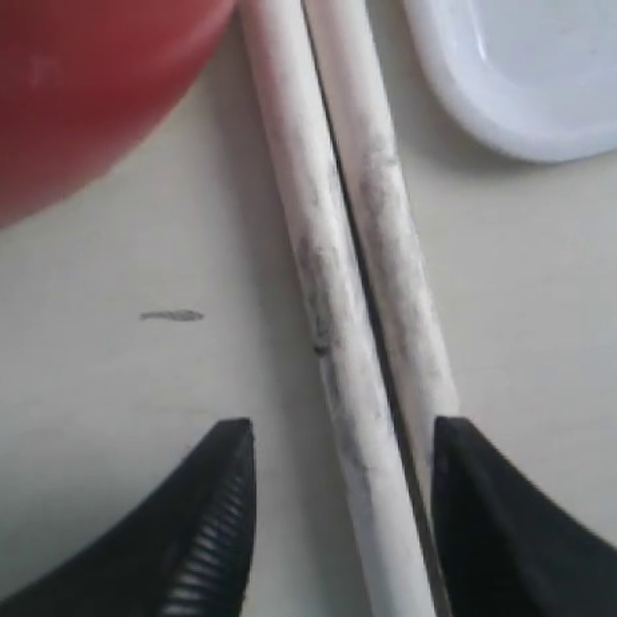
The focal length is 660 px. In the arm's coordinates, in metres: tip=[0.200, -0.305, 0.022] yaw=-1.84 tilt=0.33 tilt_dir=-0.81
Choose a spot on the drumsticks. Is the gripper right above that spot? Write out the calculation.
Drumsticks: at (317, 269)
Going straight down, the gripper lands at: (319, 416)
Offset right in the picture ≈ -0.001 m
Offset up in the picture ≈ 0.035 m
Picture right, in the arm's axes = (cos(yaw), sin(yaw)) = (cos(-1.84), sin(-1.84)) = (-0.266, -0.964)
Picture up, in the arm's axes = (-sin(yaw), cos(yaw)) = (0.964, -0.266)
Move = offset right × picture right + offset up × picture up = -0.001 × (-0.266, -0.964) + 0.035 × (0.964, -0.266) = (0.034, -0.008) m
Goal = tip + move = (0.200, -0.305) + (0.034, -0.008) = (0.234, -0.313) m
Distance to move = √(0.034² + (-0.008)²) = 0.035 m
Lined up (within 0.02 m)? 0.035 ≥ 0.02, so no
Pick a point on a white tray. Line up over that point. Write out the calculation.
White tray: at (582, 82)
Going straight down, the gripper lands at: (319, 416)
Offset right in the picture ≈ 0.065 m
Offset up in the picture ≈ 0.080 m
Picture right, in the arm's axes = (cos(yaw), sin(yaw)) = (cos(-1.84), sin(-1.84)) = (-0.266, -0.964)
Picture up, in the arm's axes = (-sin(yaw), cos(yaw)) = (0.964, -0.266)
Move = offset right × picture right + offset up × picture up = 0.065 × (-0.266, -0.964) + 0.080 × (0.964, -0.266) = (0.060, -0.084) m
Goal = tip + move = (0.200, -0.305) + (0.060, -0.084) = (0.260, -0.389) m
Distance to move = √(0.060² + (-0.084)²) = 0.103 m
Lined up before moving (within 0.02 m)? 0.103 ≥ 0.02, so no
